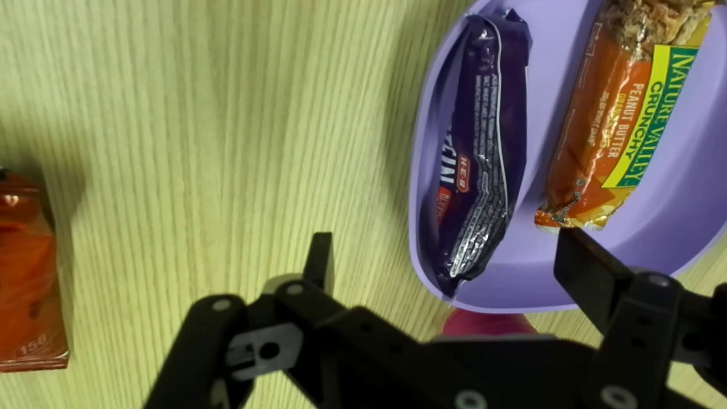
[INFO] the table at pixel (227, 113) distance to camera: 196 mm
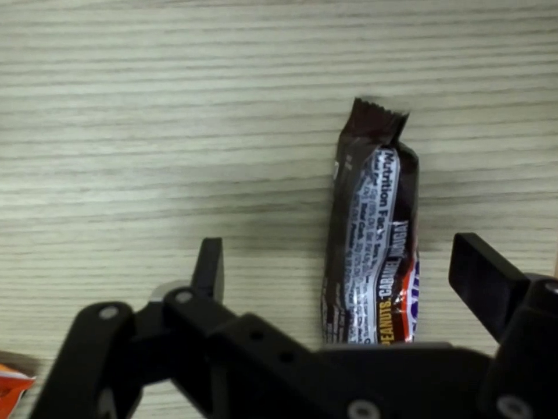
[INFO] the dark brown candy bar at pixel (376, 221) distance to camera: 156 mm
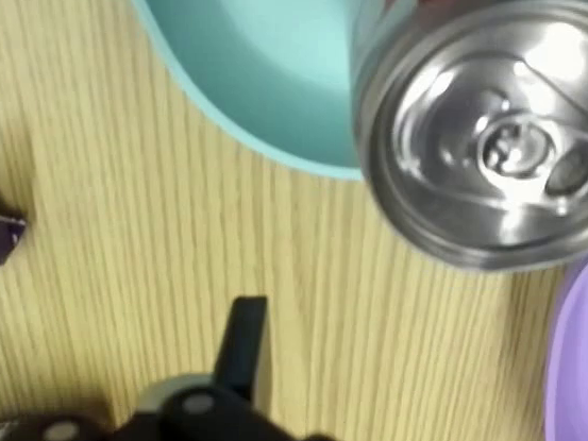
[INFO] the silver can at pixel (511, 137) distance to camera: 131 mm
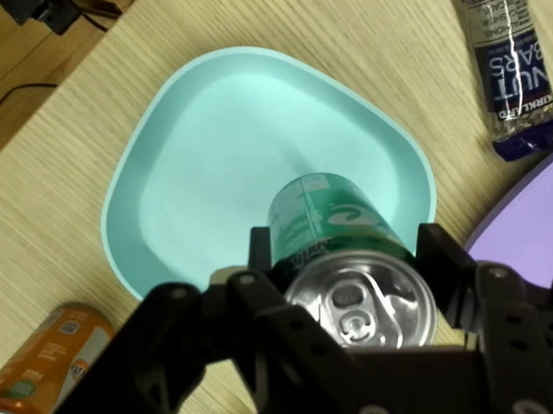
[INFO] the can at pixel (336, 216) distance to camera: 164 mm
